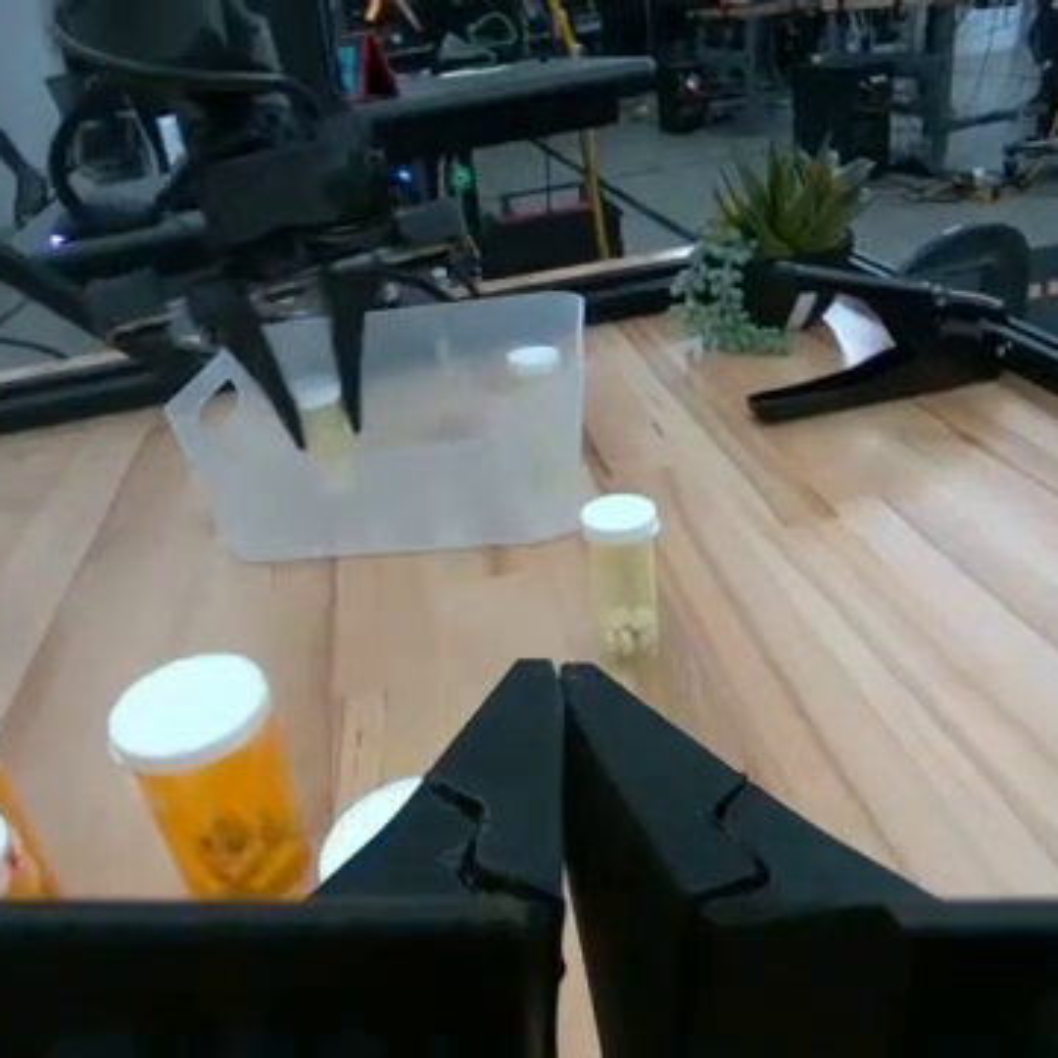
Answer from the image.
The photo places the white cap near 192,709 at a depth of 26.5 cm.
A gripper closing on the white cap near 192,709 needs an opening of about 4.4 cm.
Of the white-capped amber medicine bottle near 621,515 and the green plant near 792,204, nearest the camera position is the white-capped amber medicine bottle.
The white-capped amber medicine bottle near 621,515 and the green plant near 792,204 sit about 36.5 cm from each other.
